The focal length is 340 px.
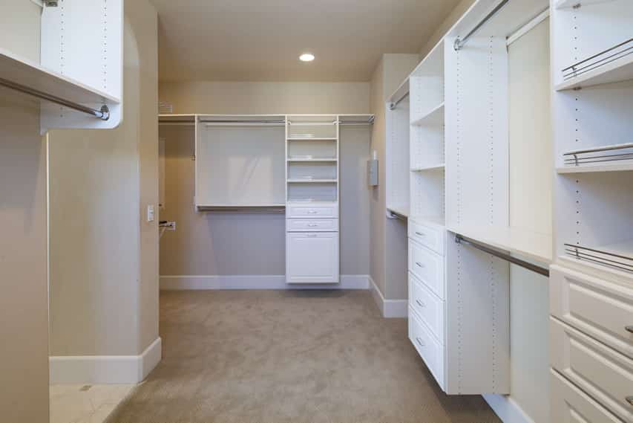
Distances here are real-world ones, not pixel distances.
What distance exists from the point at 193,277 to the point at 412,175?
3.19 m

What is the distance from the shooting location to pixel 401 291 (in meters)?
3.49

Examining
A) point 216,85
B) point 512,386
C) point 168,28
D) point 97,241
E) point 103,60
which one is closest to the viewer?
point 103,60

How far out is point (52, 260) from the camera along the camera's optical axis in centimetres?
224

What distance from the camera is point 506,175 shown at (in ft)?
6.04

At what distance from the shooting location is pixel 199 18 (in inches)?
106

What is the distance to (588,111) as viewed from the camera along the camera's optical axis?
1.03 m

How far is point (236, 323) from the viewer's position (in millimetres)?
3283

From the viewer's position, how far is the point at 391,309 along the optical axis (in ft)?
11.4

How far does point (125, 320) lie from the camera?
89.4 inches

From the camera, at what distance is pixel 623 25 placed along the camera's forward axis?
1028 millimetres

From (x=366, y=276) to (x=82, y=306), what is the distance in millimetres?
3143

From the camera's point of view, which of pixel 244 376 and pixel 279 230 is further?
pixel 279 230

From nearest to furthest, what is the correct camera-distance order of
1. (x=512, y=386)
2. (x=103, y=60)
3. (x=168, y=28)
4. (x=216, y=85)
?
(x=103, y=60) → (x=512, y=386) → (x=168, y=28) → (x=216, y=85)

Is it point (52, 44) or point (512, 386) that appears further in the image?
point (512, 386)

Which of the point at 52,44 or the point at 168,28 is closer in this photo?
the point at 52,44

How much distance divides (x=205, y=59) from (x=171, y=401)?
3.14 m

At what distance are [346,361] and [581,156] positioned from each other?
2071mm

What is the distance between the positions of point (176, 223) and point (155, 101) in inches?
86.8

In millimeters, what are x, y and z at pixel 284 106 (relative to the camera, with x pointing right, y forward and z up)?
(-410, 4348, 1344)

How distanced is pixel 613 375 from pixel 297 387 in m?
1.76

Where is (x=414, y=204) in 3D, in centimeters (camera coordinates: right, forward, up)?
(75, 258, 6)

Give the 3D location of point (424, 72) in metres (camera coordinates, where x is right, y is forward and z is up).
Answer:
(0.77, 2.39, 0.98)
